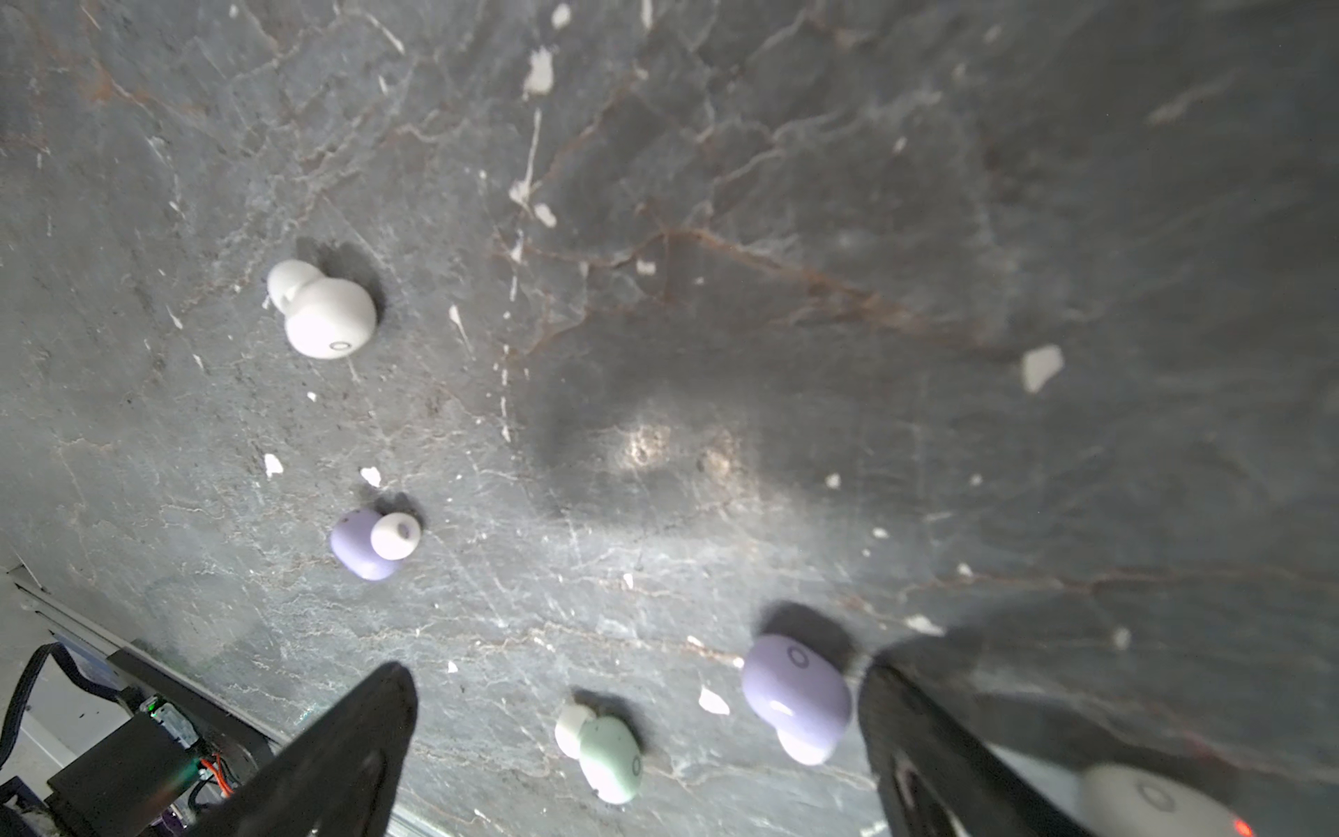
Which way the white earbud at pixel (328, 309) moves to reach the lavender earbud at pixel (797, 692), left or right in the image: right.
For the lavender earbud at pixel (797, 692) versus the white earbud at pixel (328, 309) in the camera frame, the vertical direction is down.
